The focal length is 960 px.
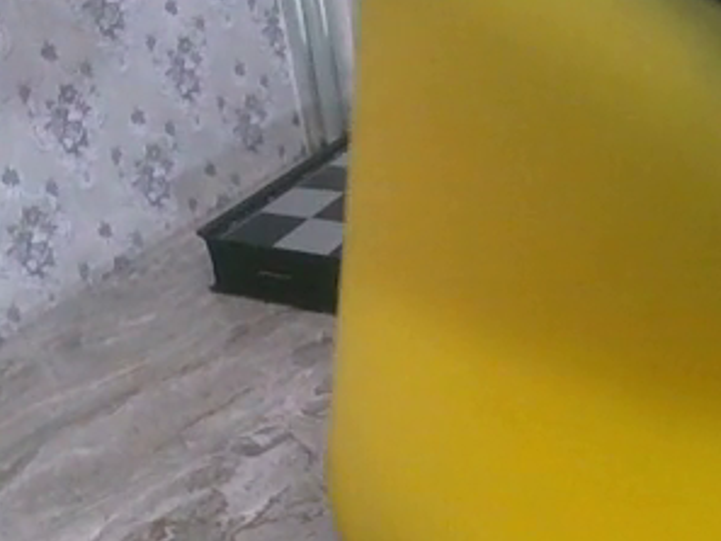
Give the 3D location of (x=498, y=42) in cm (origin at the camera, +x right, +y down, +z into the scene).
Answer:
(0.5, -0.8, 3.5)

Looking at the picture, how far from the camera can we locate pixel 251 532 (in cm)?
41.4

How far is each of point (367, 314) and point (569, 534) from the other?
0.01 meters

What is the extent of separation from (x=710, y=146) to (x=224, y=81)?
77.6 centimetres

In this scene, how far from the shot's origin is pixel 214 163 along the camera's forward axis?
786mm

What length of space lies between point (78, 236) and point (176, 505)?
0.30 metres

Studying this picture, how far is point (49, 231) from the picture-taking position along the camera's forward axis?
2.174 feet

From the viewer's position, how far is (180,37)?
739 millimetres

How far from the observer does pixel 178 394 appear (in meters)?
0.52

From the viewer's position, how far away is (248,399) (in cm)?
50.5

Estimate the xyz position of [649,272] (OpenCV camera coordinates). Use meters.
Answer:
(0.010, 0.000, 0.033)

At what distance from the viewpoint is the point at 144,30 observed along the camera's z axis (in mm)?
710

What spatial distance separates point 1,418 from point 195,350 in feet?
0.36

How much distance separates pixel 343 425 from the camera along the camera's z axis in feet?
0.17

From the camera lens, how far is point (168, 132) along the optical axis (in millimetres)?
741

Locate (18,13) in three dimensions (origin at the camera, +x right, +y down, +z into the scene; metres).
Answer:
(-0.216, -0.163, 0.623)

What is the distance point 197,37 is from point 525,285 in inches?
29.54
